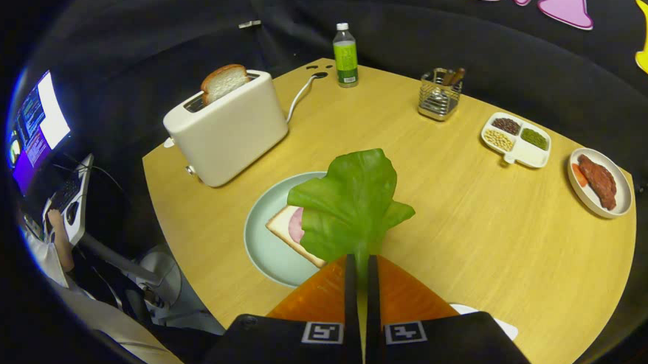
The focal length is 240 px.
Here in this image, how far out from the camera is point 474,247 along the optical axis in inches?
10.84

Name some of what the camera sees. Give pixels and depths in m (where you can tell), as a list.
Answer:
- toaster (229, 135): 0.404 m
- greens (352, 202)
- bread (282, 228): 0.317 m
- browned slice (223, 82): 0.365 m

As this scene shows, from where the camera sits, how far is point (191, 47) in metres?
0.779

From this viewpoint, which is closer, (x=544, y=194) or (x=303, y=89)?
(x=544, y=194)

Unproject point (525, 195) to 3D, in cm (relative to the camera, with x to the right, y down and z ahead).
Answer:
(32.9, 3.5, 29.8)

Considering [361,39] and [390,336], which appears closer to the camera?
[390,336]

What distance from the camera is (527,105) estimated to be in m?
0.436

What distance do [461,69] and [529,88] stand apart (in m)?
0.295

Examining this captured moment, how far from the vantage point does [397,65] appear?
66.3 cm

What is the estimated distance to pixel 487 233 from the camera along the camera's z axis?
283 mm

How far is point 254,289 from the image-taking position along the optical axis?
307 millimetres

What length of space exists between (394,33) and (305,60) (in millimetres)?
506

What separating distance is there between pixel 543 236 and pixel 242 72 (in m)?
0.597

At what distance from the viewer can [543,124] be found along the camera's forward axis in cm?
43.0

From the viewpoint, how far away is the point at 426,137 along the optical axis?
17.42 inches

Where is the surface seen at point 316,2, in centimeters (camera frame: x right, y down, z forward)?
(-6.9, -75.3, 65.9)

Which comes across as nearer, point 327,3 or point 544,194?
point 544,194

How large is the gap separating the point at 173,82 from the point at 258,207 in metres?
0.900
